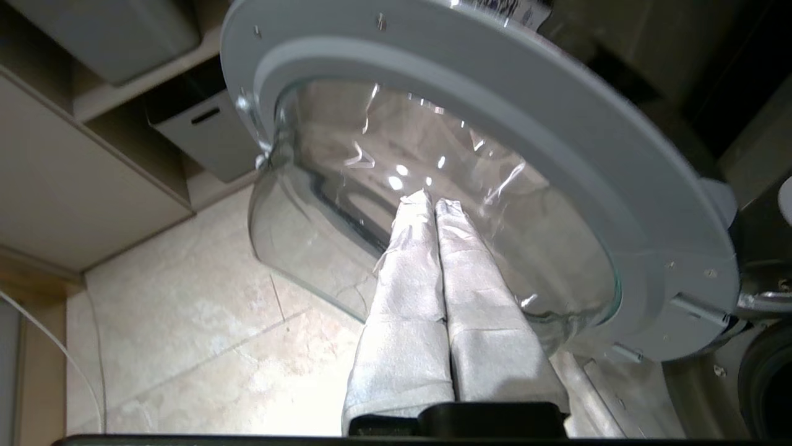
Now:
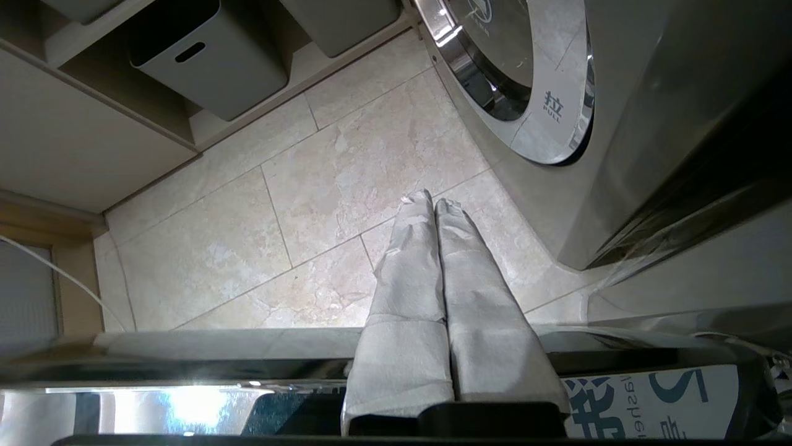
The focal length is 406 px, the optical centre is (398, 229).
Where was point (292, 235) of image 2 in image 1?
[285, 288]
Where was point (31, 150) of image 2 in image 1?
[30, 200]
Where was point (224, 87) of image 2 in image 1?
[230, 150]
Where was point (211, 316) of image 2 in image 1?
[194, 374]
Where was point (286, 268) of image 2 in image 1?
[278, 321]
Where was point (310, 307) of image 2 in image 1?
[302, 359]
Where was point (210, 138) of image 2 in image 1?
[206, 198]
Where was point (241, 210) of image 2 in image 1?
[233, 266]
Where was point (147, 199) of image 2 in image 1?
[133, 257]
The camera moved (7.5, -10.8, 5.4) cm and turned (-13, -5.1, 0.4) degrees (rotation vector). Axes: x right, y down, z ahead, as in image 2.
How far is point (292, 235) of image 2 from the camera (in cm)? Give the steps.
Same point in image 1: (285, 288)
Lens distortion: small
With the camera's turn undone = (285, 288) rotated by (13, 5.1, -0.4) degrees = (324, 196)
Disparity in y = 196 − 235 = -39 px
Pixels from centre = 196 − 229 = -33 px
Depth = (focal length × move down − pixels from centre × move ahead) / disparity = (406 × (-10.8) − (-33) × 5.4) / (-39) = (-4384.8 − (-178.2)) / (-39) = -4206.6 / (-39) = 107.9 cm
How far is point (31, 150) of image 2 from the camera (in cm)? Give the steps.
Same point in image 1: (30, 200)
Lens distortion: small
With the camera's turn undone = (30, 200) rotated by (13, 5.1, -0.4) degrees = (78, 112)
Disparity in x = 78 − 31 = 47 px
Pixels from centre = 78 − 398 = -320 px
Depth = (focal length × move right − pixels from centre × move ahead) / disparity = (406 × 7.5 − (-320) × 5.4) / 47 = (3045 − (-1728)) / 47 = 4773 / 47 = 101.6 cm
